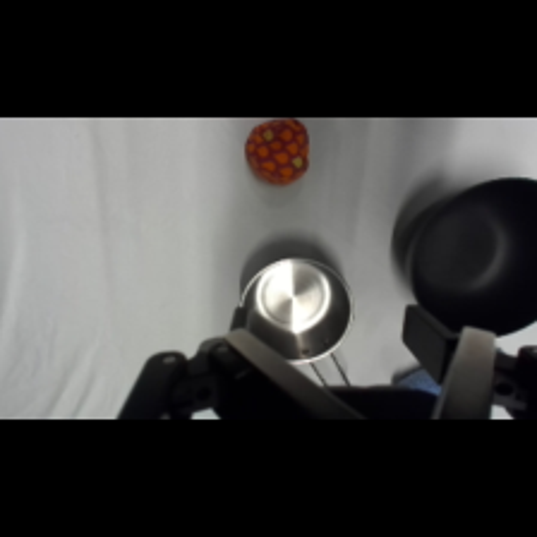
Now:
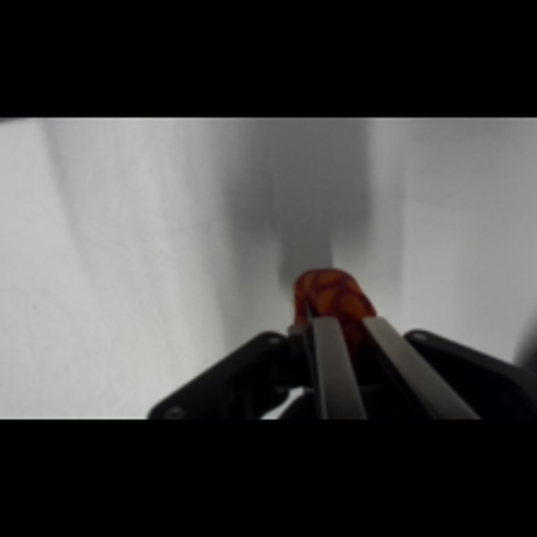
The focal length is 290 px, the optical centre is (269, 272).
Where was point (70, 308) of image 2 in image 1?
[104, 140]
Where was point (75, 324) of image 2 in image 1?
[104, 154]
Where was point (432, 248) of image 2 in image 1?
[349, 134]
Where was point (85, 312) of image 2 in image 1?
[113, 146]
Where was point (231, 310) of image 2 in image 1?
[216, 159]
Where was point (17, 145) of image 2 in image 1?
out of view
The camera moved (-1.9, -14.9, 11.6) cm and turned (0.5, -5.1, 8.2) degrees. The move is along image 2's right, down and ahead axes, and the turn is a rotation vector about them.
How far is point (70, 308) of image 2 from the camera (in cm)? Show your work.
Match in image 1: (104, 140)
Lens distortion: small
Without the rotation = (104, 140) rotated by (-0.5, 5.1, -8.2) degrees = (121, 171)
Disparity in y = 171 − 308 = -137 px
Pixels from centre = 171 − 272 = -101 px
Depth = (focal length × move down − pixels from centre × move ahead) ÷ disparity = (290 × (-14.9) − (-101) × 11.6) ÷ (-137) = (-4321 − (-1171.6)) ÷ (-137) = -3149.4 ÷ (-137) = 23.0 cm
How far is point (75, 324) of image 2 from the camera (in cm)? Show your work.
Match in image 1: (104, 154)
Lens distortion: small
Without the rotation = (104, 154) rotated by (-0.5, 5.1, -8.2) degrees = (123, 184)
Disparity in y = 184 − 324 = -140 px
Pixels from centre = 184 − 272 = -88 px
Depth = (focal length × move down − pixels from centre × move ahead) ÷ disparity = (290 × (-14.9) − (-88) × 11.6) ÷ (-140) = (-4321 − (-1020.8)) ÷ (-140) = -3300.2 ÷ (-140) = 23.6 cm
